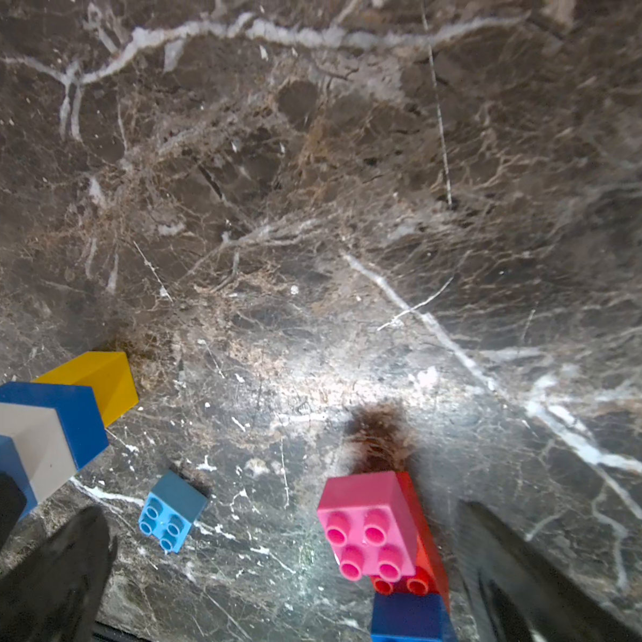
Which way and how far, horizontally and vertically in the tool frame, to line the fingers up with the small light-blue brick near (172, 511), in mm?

Left 68 mm / down 106 mm

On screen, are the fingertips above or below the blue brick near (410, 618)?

Above

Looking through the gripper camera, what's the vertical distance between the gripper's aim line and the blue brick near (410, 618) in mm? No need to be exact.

Down 95 mm

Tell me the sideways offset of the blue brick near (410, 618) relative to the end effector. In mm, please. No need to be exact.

Right 57 mm

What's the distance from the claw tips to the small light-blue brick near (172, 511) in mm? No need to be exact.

~151 mm

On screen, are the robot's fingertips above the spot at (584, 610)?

Yes

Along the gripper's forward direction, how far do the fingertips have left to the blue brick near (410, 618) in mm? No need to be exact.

~26 mm

